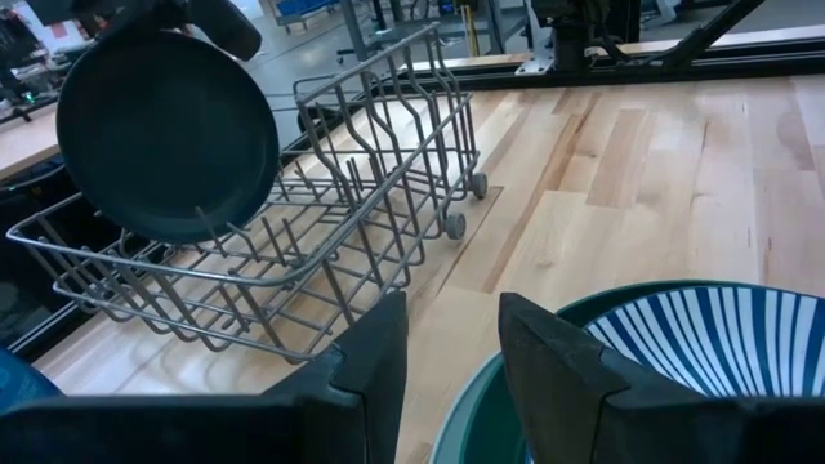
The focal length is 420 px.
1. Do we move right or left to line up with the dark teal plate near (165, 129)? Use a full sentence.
Relative to the end effector, the dark teal plate near (165, 129) falls on the left.
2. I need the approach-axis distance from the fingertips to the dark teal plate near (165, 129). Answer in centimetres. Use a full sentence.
Moving straight along its axis, the tool tip reaches the level of the dark teal plate near (165, 129) after 27.8 cm.
